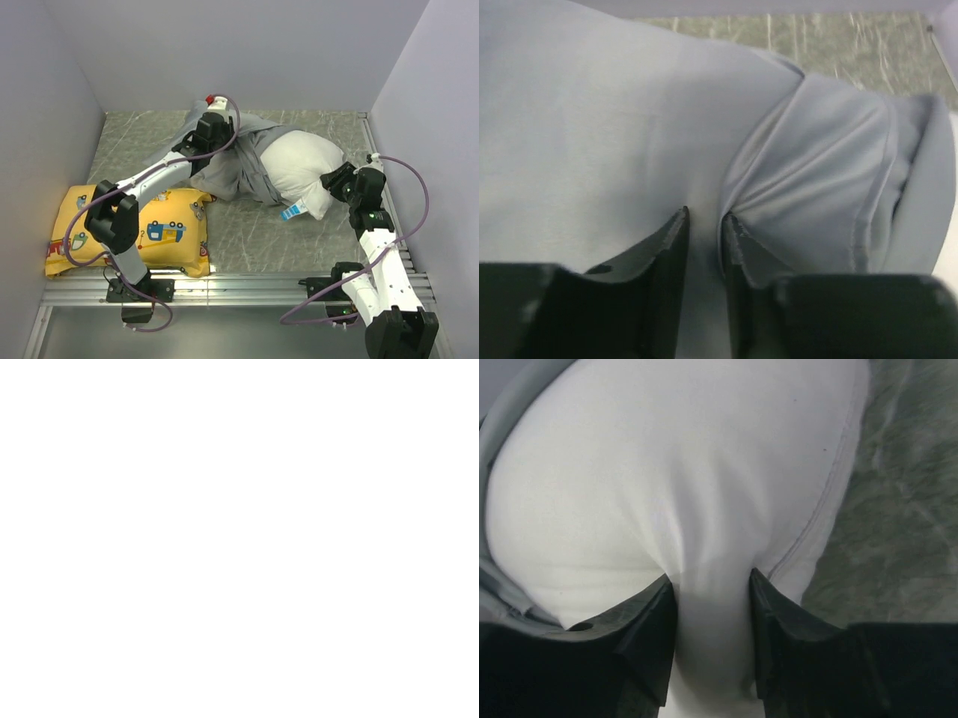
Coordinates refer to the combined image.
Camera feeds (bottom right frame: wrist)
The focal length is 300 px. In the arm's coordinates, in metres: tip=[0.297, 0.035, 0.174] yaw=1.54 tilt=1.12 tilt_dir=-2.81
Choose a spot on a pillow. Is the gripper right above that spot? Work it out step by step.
Pillow: at (680, 456)
Spot straight below the gripper: (824, 573)
Error right in the picture ≈ -0.021 m
Error up in the picture ≈ 0.065 m
Picture right, in the arm's axes = (cos(yaw), sin(yaw)) = (cos(1.54), sin(1.54)) = (0.031, 1.000)
Picture up, in the arm's axes = (-sin(yaw), cos(yaw)) = (-1.000, 0.031)
Move = error right * picture right + error up * picture up = -0.021 * (0.031, 1.000) + 0.065 * (-1.000, 0.031) = (-0.066, -0.019) m
New position = tip + move = (0.297, 0.035) + (-0.066, -0.019) = (0.231, 0.016) m
Distance to move = sqrt((-0.066)^2 + (-0.019)^2) = 0.069 m
Lined up (within 0.02 m)? 0.069 >= 0.02, so no
